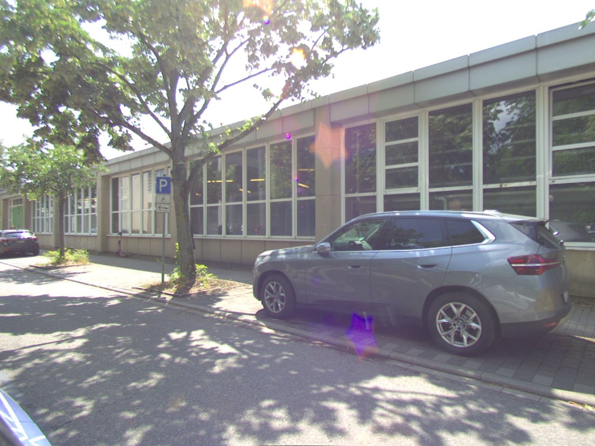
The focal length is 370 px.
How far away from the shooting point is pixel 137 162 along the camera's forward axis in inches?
679

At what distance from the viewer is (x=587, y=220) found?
6.66 metres

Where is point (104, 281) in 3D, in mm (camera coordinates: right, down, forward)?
(-5621, 1666, 10885)

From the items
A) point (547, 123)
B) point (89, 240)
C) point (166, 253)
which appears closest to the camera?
point (547, 123)

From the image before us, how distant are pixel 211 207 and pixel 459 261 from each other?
11.3 meters

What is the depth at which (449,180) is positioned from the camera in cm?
855

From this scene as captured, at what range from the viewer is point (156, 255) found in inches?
656

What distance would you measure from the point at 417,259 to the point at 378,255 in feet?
1.77

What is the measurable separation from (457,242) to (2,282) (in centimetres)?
1276

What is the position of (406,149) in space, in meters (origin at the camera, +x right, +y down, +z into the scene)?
(2.73, -1.78, 9.26)

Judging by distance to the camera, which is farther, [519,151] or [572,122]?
[519,151]

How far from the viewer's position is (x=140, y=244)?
1771cm

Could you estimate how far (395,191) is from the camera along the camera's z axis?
9123 millimetres

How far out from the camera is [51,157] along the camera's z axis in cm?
1460

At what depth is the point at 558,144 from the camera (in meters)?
6.96

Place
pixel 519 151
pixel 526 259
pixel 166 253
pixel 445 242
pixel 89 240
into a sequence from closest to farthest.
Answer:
pixel 526 259 → pixel 445 242 → pixel 519 151 → pixel 166 253 → pixel 89 240

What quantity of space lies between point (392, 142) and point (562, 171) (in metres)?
3.58

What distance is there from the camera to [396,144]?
948 centimetres

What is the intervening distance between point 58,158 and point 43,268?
4.18 metres

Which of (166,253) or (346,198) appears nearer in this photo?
(346,198)

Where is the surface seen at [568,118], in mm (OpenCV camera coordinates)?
(5253, -1974, 7127)

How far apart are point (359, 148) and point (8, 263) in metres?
17.3

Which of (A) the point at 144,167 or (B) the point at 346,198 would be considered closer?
(B) the point at 346,198
